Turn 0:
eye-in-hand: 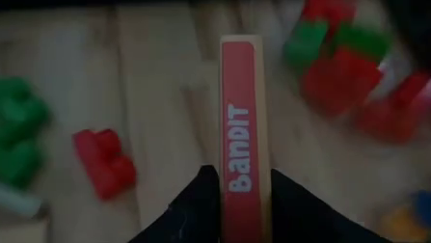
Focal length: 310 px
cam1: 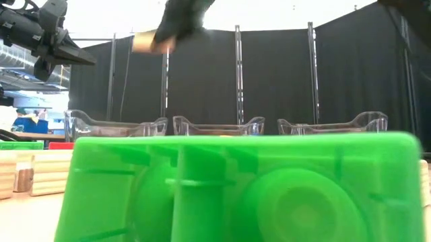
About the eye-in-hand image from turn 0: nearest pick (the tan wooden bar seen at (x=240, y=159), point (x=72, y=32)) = The tan wooden bar seen at (x=240, y=159)
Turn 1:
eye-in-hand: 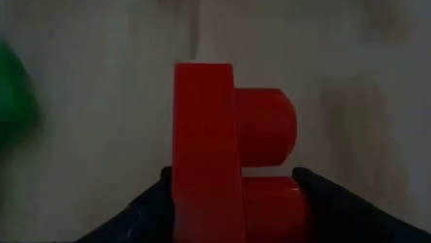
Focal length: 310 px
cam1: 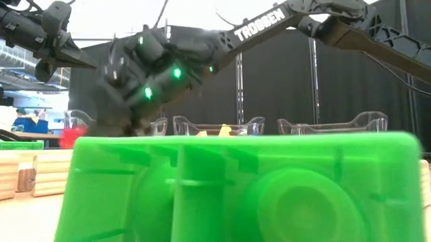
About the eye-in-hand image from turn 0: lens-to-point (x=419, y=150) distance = 364 millimetres
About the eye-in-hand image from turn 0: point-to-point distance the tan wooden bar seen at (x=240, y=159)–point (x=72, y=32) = 338 millimetres
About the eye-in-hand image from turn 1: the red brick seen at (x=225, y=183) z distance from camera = 81 millimetres
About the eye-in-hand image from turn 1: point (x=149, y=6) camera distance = 202 millimetres
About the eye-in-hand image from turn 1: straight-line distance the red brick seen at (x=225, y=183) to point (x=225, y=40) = 118 millimetres
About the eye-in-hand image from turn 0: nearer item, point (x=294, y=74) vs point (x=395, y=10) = Point (x=294, y=74)
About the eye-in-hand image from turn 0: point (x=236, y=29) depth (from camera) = 398 millimetres
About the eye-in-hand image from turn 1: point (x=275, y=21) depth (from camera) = 184 millimetres
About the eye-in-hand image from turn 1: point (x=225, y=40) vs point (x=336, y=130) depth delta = 36 millimetres
